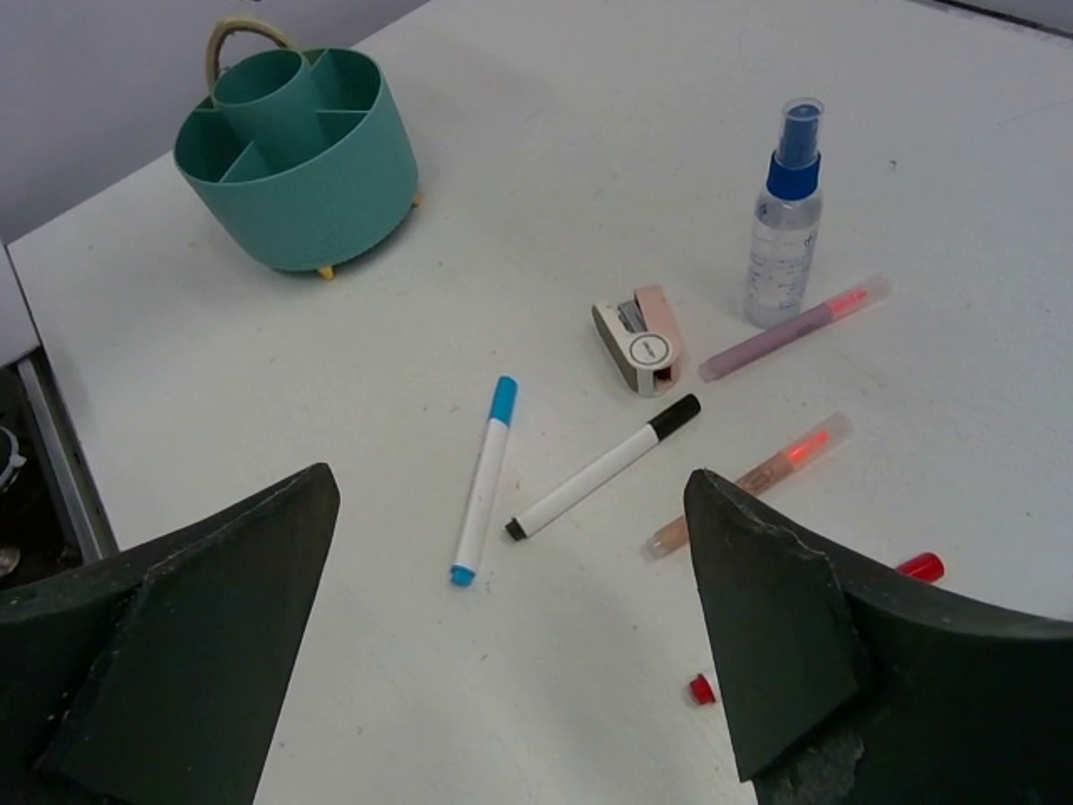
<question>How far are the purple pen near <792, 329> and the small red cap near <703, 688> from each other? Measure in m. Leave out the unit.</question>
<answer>0.20</answer>
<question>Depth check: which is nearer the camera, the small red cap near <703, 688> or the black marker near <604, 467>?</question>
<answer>small red cap</answer>
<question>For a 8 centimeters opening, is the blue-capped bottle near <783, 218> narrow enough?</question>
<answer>Yes</answer>
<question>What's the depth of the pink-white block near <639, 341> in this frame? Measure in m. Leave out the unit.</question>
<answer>0.36</answer>
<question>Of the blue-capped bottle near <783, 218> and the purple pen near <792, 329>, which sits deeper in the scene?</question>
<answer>purple pen</answer>
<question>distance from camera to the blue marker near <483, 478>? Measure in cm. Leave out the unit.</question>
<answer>35</answer>
